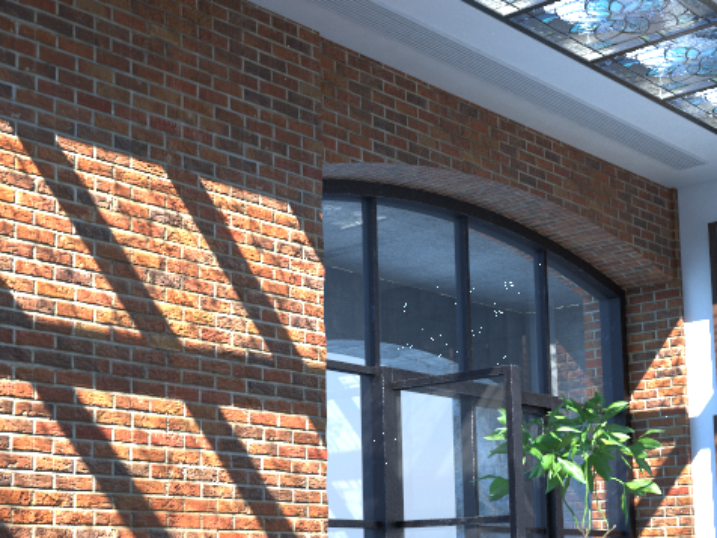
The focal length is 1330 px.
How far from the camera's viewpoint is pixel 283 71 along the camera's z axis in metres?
6.30

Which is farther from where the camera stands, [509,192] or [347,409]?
[509,192]

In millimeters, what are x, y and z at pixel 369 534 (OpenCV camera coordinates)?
(63, 1396, 6959)

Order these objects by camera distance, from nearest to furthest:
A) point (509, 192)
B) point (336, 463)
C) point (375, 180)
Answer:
point (336, 463) → point (375, 180) → point (509, 192)

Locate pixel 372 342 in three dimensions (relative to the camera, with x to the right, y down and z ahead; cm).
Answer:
(8, 40, 722)

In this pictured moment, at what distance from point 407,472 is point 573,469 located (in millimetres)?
995

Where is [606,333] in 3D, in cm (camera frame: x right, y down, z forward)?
(168, 45, 923)

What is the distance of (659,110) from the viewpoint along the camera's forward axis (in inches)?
307

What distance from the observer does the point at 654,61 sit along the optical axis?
280 inches

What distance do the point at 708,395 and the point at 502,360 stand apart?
1.60 m

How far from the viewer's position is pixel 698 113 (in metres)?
7.90

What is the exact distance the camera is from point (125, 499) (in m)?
5.12

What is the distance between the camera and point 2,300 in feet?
15.9

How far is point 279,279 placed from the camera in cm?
603

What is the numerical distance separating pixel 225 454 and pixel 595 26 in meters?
2.78

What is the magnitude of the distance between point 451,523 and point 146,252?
2357 millimetres

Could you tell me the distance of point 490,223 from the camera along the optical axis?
323 inches

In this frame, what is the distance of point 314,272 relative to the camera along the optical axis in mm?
6227

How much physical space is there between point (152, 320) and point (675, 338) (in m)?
4.69

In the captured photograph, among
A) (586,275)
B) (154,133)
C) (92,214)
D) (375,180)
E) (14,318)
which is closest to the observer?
(14,318)

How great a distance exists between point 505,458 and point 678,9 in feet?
7.47

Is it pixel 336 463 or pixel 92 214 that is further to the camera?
pixel 336 463

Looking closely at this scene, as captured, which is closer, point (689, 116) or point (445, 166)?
point (445, 166)
